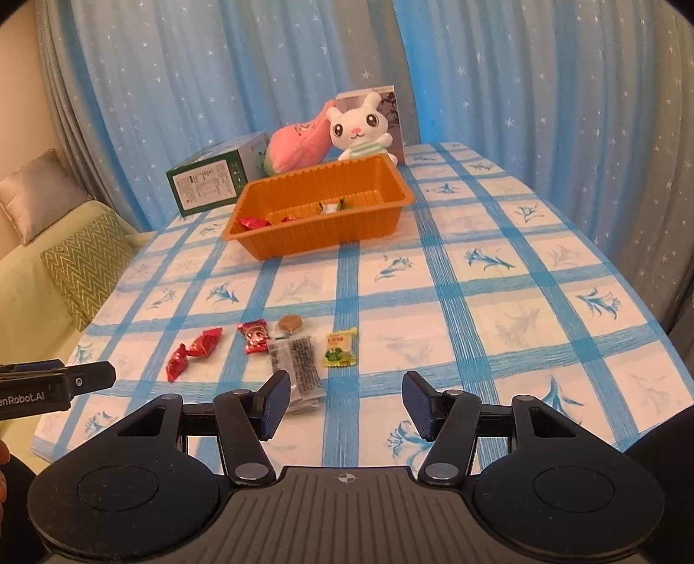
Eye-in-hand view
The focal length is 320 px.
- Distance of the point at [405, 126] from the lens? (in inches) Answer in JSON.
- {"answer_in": 32.2}
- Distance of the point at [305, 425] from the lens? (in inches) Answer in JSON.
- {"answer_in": 10.1}
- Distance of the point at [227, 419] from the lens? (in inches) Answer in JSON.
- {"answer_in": 3.0}
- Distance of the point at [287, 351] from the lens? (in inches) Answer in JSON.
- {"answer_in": 11.7}
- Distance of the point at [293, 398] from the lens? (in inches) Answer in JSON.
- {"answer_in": 10.2}
